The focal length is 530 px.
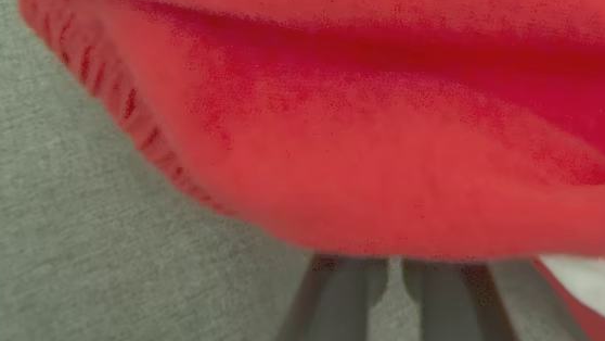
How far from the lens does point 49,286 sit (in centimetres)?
12.2

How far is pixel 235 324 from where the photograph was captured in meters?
0.121

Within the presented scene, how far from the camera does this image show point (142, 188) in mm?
130

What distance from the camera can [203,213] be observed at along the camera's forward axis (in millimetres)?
129

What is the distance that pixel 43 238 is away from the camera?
125mm

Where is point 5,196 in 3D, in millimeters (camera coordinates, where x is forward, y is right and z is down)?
(128, -64, 5)

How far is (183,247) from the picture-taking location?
126 mm

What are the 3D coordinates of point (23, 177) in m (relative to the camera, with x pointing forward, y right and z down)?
(0.130, -0.062, 0.001)

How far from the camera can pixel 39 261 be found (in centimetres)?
12.3

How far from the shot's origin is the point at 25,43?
14.4 centimetres

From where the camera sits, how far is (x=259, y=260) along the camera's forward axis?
0.412 ft
